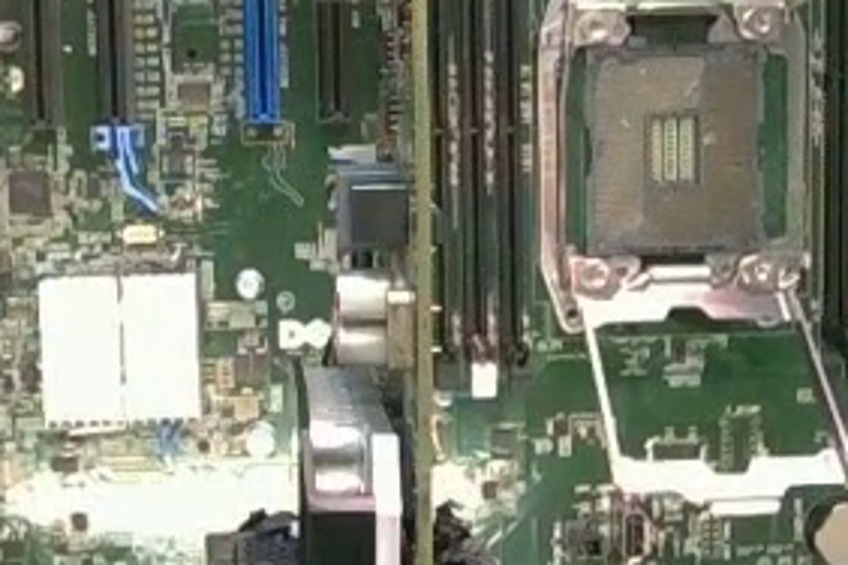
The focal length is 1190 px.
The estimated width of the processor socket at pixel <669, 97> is 76 mm.
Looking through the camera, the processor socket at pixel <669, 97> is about 334 mm away.
